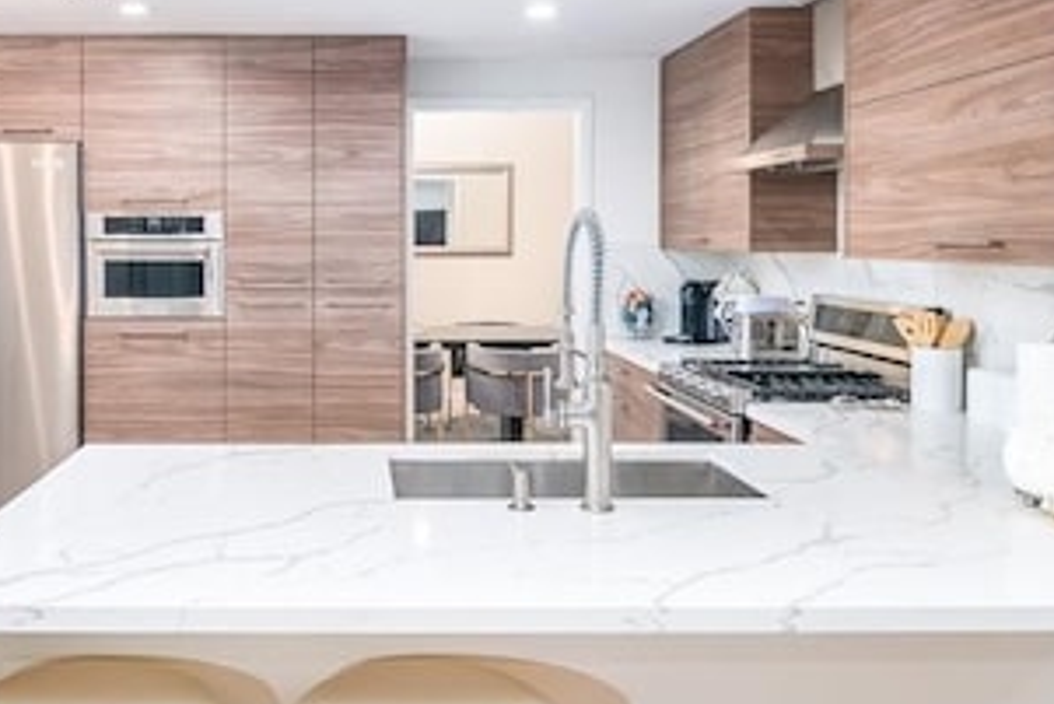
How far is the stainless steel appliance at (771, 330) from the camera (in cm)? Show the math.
Opposite edges: (728, 326), (804, 326)
Real span ≈ 31.0 cm
Span in the image = 804 - 728 = 76 px
Focal length ≈ 1210 px
Depth = focal length · real span / span in the image = 1210 · 31.0 / 76 = 493.6 cm
